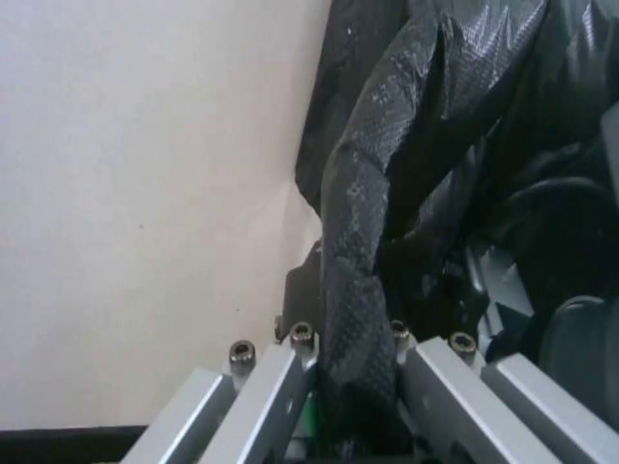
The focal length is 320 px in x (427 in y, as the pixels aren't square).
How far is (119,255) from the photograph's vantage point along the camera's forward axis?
420mm

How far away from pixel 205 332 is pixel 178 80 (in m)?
0.281

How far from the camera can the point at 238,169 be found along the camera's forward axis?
0.411 meters

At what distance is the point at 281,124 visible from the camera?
15.72 inches

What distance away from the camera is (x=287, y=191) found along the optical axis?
43.5 centimetres

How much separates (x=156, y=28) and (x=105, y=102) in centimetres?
8.8

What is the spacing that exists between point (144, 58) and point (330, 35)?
0.206 meters

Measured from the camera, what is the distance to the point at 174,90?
0.363 meters

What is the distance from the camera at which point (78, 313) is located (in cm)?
43.8

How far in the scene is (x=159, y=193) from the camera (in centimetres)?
40.1

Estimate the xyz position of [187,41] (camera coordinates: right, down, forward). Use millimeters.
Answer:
(-135, -162, 348)

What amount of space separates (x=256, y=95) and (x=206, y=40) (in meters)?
0.070

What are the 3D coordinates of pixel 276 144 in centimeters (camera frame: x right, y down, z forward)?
(-4.1, -8.8, 40.8)

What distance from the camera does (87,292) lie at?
1.407 ft

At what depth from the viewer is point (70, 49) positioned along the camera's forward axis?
0.328m

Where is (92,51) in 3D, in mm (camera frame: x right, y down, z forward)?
(-232, -149, 333)

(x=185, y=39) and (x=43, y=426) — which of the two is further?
(x=43, y=426)

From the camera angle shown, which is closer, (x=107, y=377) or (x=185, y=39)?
(x=185, y=39)

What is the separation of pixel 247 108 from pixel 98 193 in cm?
20.1

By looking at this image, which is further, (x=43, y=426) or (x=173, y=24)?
(x=43, y=426)

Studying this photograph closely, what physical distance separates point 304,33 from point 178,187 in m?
0.212
